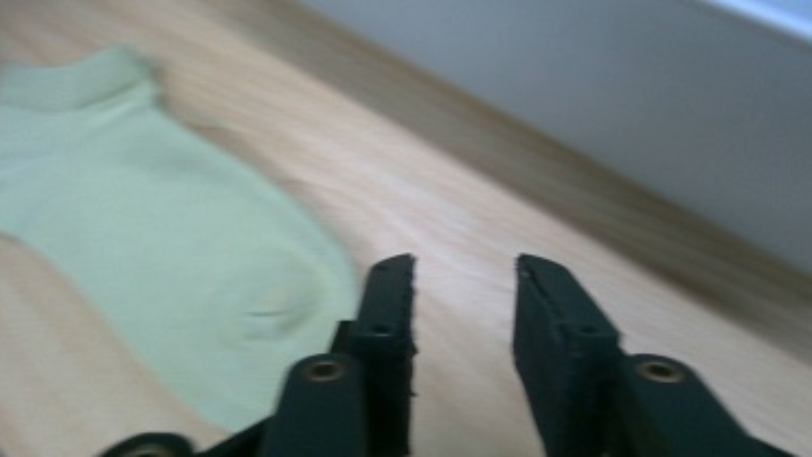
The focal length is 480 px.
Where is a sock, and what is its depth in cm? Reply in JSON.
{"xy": [218, 277], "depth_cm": 17.1}
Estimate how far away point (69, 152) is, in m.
0.203
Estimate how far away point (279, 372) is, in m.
0.156
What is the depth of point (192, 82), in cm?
20.5
